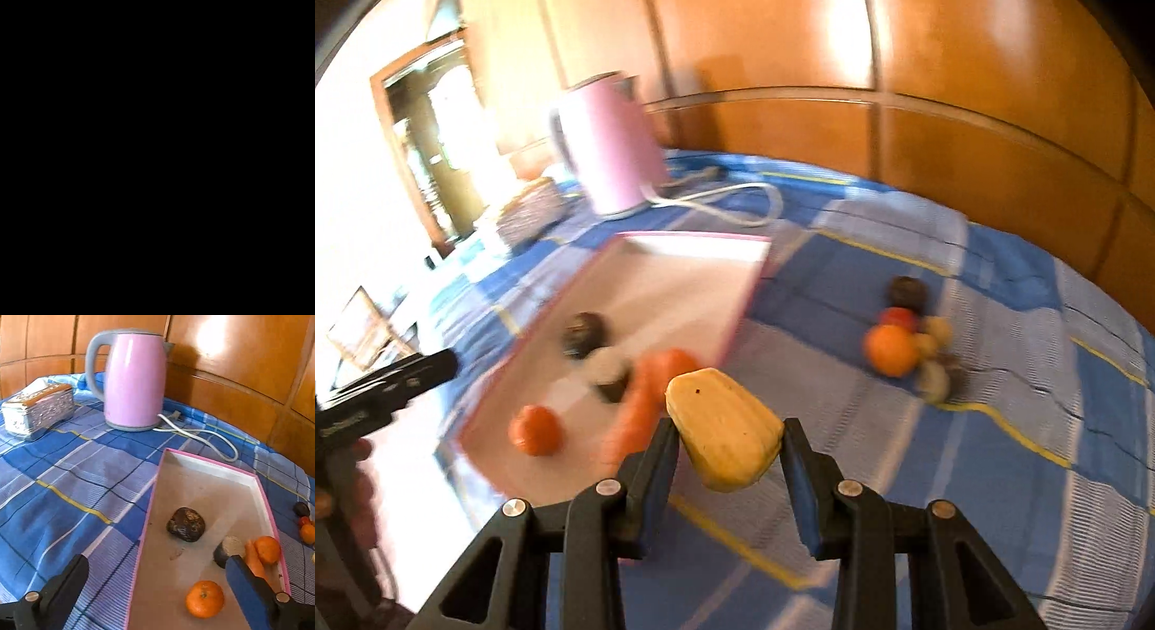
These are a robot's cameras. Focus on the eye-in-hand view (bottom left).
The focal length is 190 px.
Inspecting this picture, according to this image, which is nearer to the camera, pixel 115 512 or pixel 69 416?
pixel 115 512

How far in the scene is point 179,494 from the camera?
0.982 feet

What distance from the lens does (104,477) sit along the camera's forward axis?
30.8 centimetres

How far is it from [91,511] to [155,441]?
237 millimetres

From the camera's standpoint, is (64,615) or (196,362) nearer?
(64,615)

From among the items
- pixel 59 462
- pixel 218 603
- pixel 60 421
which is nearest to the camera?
pixel 218 603

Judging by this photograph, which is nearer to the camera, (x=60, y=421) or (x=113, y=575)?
(x=113, y=575)

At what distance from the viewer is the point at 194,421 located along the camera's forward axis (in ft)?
1.902

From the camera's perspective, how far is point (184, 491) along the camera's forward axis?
30.8cm

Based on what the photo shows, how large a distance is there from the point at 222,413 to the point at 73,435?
0.413 m

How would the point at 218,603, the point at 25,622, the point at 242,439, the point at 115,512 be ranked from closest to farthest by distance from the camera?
1. the point at 25,622
2. the point at 218,603
3. the point at 115,512
4. the point at 242,439

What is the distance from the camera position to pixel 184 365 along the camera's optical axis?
518mm

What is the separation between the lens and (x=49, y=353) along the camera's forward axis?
0.653m

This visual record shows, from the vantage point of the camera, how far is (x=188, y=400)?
56.6 cm

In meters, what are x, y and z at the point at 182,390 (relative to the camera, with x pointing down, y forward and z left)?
(-0.254, 0.558, -0.076)

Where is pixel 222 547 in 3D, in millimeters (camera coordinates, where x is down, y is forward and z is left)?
(85, 205, -76)

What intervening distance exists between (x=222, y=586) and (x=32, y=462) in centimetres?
37.4

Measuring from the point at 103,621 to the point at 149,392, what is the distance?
42.6 cm

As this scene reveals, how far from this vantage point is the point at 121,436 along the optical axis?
427 millimetres

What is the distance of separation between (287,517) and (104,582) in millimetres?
355

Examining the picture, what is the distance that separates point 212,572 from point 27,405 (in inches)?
18.05

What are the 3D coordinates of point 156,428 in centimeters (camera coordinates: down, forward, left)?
(-11.0, 48.1, 0.2)

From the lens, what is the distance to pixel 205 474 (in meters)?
0.357
